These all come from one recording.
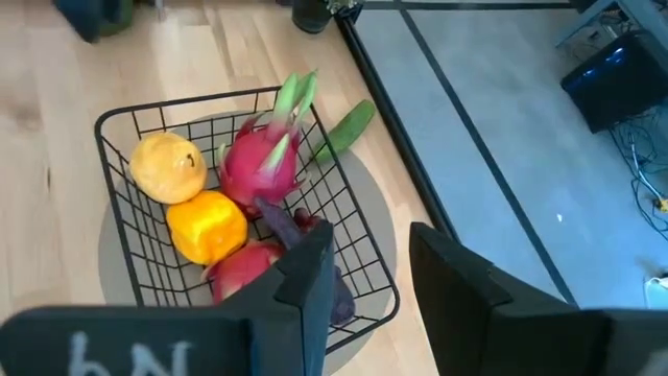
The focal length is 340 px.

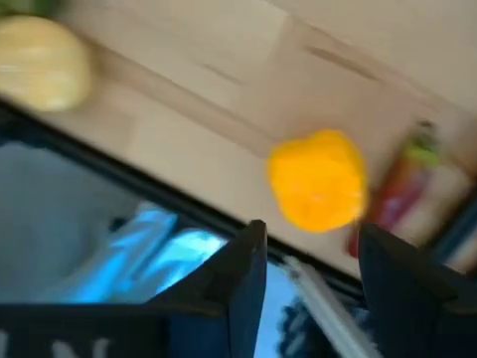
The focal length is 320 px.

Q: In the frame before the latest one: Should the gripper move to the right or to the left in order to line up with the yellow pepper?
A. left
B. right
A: A
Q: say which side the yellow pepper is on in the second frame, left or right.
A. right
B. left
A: A
